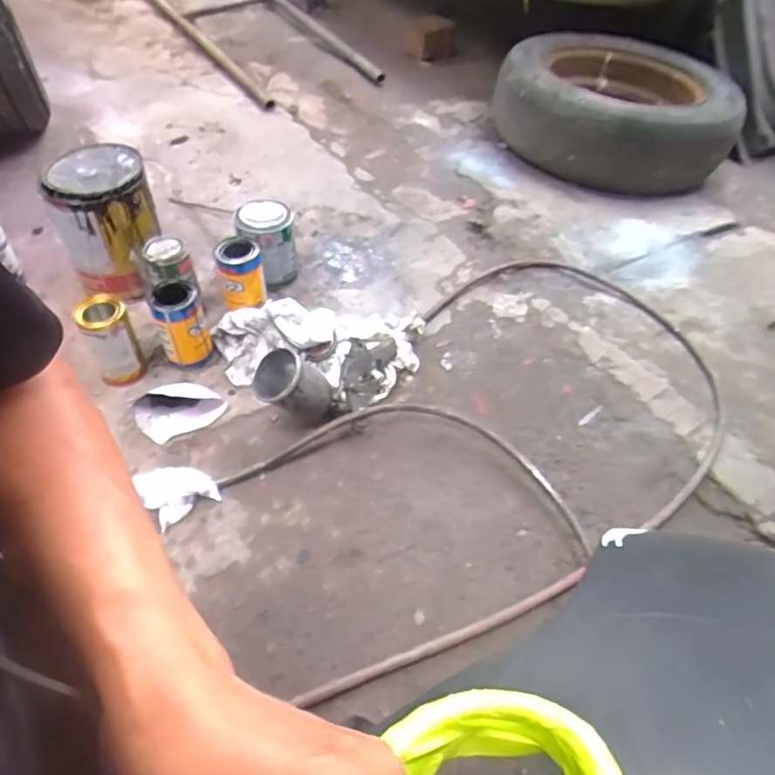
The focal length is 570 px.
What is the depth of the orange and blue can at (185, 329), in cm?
90.2
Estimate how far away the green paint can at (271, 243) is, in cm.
104.3
